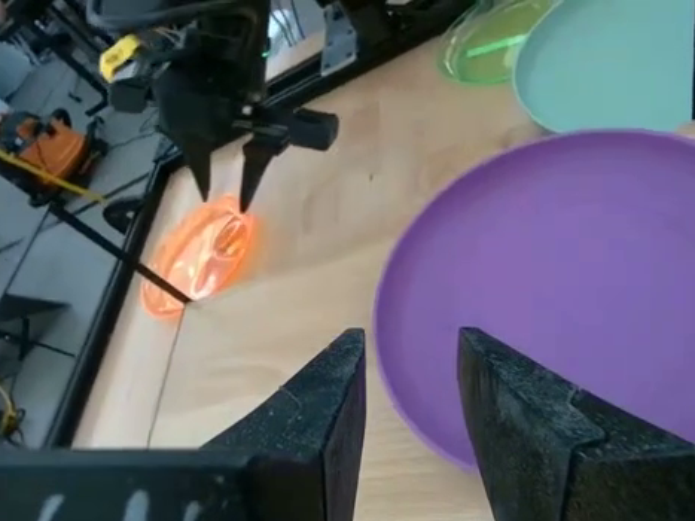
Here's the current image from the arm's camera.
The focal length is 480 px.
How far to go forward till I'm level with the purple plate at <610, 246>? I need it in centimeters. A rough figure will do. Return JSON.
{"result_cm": 15}
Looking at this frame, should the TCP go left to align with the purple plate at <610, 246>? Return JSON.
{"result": false}
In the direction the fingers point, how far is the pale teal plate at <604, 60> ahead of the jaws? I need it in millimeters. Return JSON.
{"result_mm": 316}
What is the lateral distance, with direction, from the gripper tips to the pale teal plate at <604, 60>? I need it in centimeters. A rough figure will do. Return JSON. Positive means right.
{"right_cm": 17}
